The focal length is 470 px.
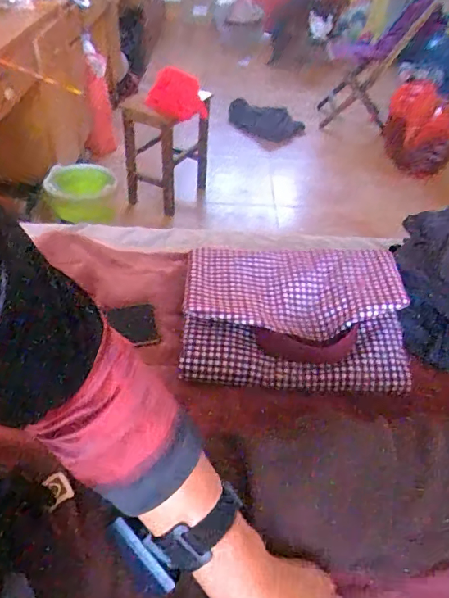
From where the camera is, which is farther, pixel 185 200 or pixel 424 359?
pixel 185 200

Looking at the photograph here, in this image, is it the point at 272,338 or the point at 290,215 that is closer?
the point at 272,338

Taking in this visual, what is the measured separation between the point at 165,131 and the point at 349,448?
5.649ft

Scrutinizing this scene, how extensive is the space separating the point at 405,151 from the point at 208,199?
3.117 feet

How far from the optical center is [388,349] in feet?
2.150

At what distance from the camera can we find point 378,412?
0.624 metres

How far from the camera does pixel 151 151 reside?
2.101 meters

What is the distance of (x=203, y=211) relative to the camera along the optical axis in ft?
7.839

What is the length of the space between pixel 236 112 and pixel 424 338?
1959mm

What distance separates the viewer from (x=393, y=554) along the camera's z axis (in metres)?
0.512

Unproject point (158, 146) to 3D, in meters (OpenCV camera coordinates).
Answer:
(-0.287, -0.664, 2.055)

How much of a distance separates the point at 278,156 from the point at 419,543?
6.530 feet

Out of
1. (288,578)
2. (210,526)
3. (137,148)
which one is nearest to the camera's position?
(210,526)

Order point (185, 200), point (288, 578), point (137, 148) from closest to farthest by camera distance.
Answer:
point (288, 578)
point (137, 148)
point (185, 200)

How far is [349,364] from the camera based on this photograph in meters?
0.657

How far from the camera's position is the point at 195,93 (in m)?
2.012

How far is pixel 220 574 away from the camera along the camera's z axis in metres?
0.337

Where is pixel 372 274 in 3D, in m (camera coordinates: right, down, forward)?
(0.220, -0.036, 0.705)

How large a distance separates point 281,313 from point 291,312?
0.58 inches

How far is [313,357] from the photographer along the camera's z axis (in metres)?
0.668

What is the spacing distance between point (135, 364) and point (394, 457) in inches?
16.14

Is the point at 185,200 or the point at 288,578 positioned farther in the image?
the point at 185,200

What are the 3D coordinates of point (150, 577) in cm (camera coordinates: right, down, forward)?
(-5.6, 21.0, 35.6)
